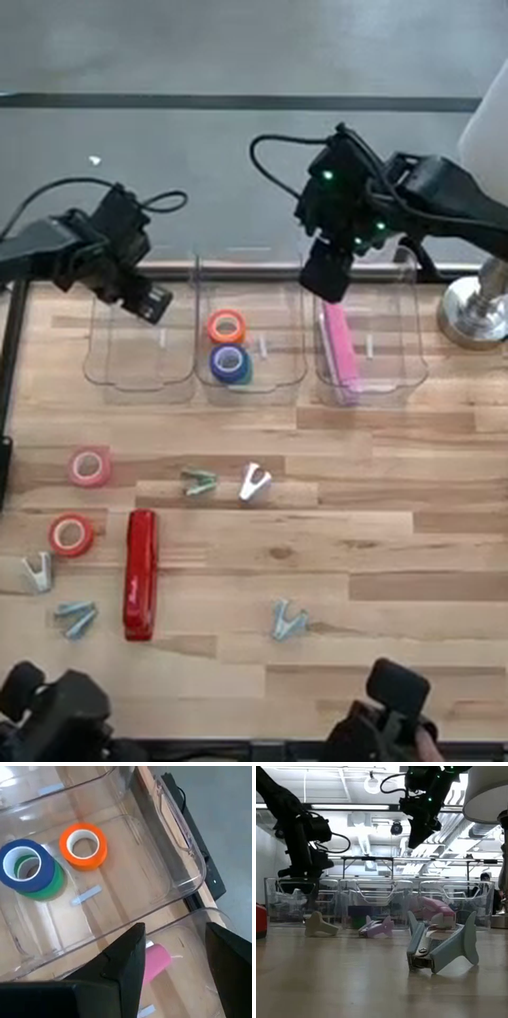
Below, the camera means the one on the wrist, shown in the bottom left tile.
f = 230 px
Q1. What's the horizontal offset of the orange tape roll at (x=83, y=845) from the tool tip in this view? Answer in a sentence.
A1. The lateral shift required before the jaws line up with the orange tape roll at (x=83, y=845) is 0.118 m to the left.

Q2. For the orange tape roll at (x=83, y=845), give the up-or-down offset from the gripper's boresight in the wrist image. Answer in a sentence.
A2. In the end effector frame, the vertical misalignment between the approach axis and the orange tape roll at (x=83, y=845) is 0.003 m up.

Q3. How far forward must the end effector still travel before its fingertips draw level with the orange tape roll at (x=83, y=845)? Answer in a sentence.
A3. Projected onto the approach axis, the distance from the fingertips to the orange tape roll at (x=83, y=845) comes to 0.242 m.

